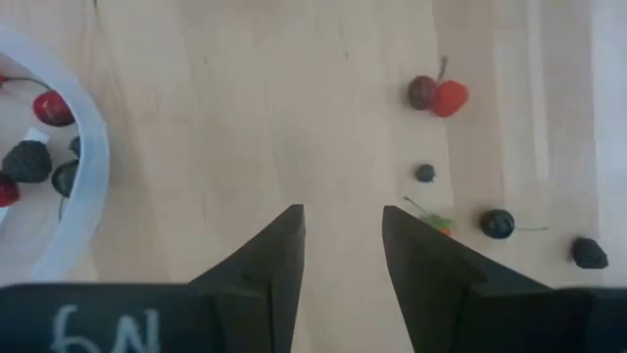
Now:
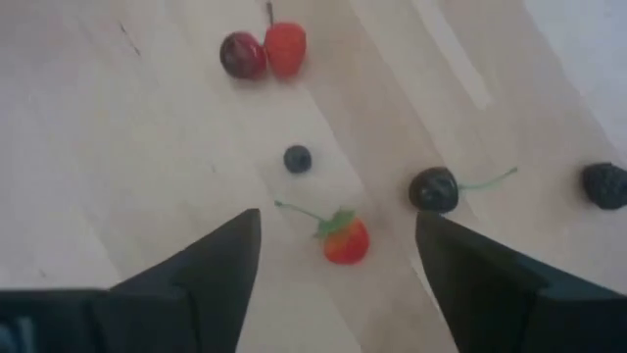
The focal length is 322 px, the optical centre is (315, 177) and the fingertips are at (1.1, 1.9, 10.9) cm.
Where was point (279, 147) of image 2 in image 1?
[414, 159]
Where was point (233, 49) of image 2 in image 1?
[420, 87]
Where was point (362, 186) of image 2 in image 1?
[452, 204]
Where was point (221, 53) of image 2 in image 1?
[410, 87]
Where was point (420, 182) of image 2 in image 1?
[494, 217]
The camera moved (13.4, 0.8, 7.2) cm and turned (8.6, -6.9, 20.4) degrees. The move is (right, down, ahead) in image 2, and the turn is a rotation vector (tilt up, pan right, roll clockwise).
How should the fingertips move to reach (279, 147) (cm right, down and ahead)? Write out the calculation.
Match in image 1: (414, 159)
Lens distortion: small
Without the rotation = (414, 159) rotated by (-8.6, 6.9, -20.4) degrees = (452, 165)
Shift in x = 452 - 279 = 173 px
Pixels from centre = 452 - 315 = 137 px
Depth = (focal length · move right - pixels from centre · move ahead) / shift = (322 · 13.4 - 137 · 7.2) / 173 = (4314.8 - 986.4) / 173 = 3328.4 / 173 = 19.2 cm
Right of the camera = (x - centre x) · depth / focal length = (279 - 315) · 19.2 / 322 = -2.1 cm
Down from the camera = (y - centre y) · depth / focal length = (147 - 177) · 19.2 / 322 = -1.8 cm
From the fingertips = (right, down, depth) - fingertips = (-2.1, -1.8, 19.2) - (1.1, 1.9, 10.9) = (-3.2, -3.7, 8.3) cm
If I closed now, would that point be between the fingertips? no
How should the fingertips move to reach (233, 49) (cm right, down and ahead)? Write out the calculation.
Match in image 1: (420, 87)
Lens distortion: small
Without the rotation = (420, 87) rotated by (-8.6, 6.9, -20.4) degrees = (429, 96)
Shift in x = 429 - 233 = 196 px
Pixels from centre = 429 - 315 = 114 px
Depth = (focal length · move right - pixels from centre · move ahead) / shift = (322 · 13.4 - 114 · 7.2) / 196 = (4314.8 - 820.8) / 196 = 3494 / 196 = 17.8 cm
Right of the camera = (x - centre x) · depth / focal length = (233 - 315) · 17.8 / 322 = -4.5 cm
Down from the camera = (y - centre y) · depth / focal length = (49 - 177) · 17.8 / 322 = -7.1 cm
From the fingertips = (right, down, depth) - fingertips = (-4.5, -7.1, 17.8) - (1.1, 1.9, 10.9) = (-5.6, -9.0, 6.9) cm
If I closed now, would that point be between the fingertips? no
